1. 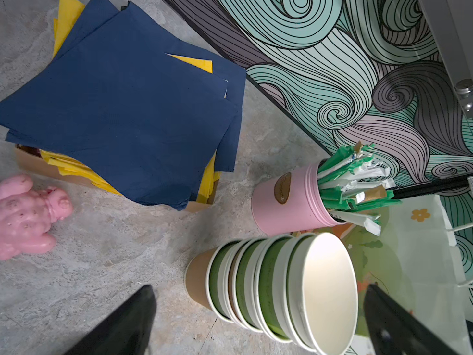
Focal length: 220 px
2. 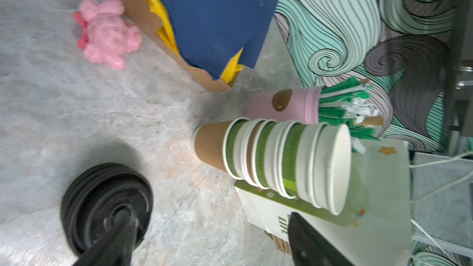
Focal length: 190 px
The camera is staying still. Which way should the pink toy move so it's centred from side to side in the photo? right
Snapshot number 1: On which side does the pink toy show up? left
